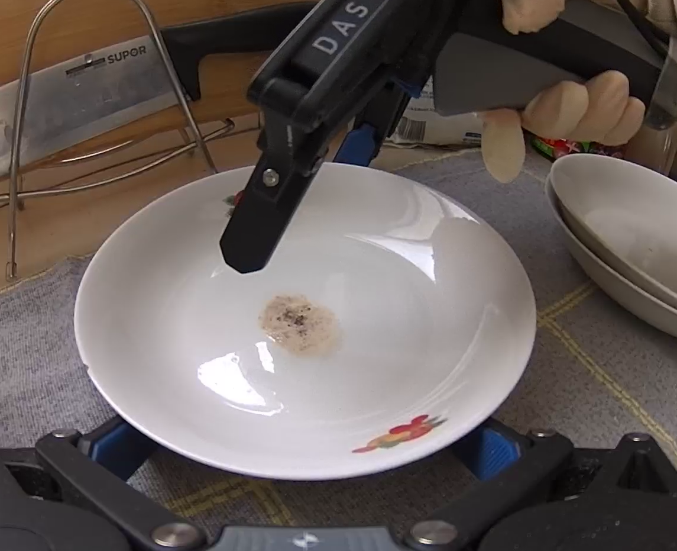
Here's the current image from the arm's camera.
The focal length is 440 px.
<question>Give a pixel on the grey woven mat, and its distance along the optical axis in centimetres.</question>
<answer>13,329, 17 cm</answer>
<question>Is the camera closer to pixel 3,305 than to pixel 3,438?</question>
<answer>No</answer>
